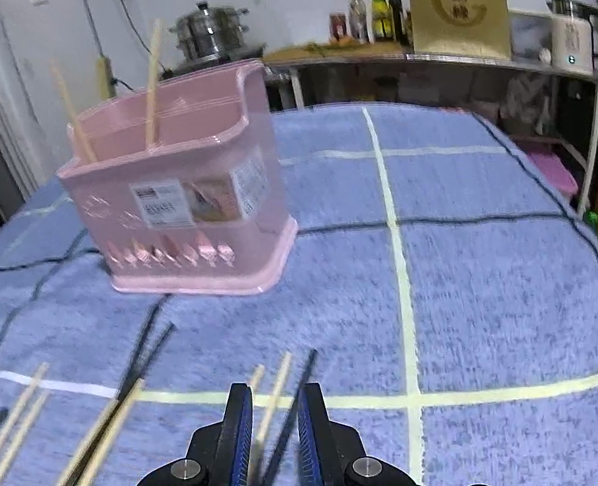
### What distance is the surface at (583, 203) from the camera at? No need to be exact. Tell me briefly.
Looks like 107 cm.

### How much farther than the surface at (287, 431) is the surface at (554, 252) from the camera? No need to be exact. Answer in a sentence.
The surface at (554, 252) is 7 cm farther back.

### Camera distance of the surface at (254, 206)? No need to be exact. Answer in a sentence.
It's 24 cm away.

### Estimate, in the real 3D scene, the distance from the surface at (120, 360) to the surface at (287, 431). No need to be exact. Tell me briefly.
approx 13 cm

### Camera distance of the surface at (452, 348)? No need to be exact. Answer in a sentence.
Its depth is about 19 cm.

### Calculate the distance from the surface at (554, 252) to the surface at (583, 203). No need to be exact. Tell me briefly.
Estimated: 120 cm.

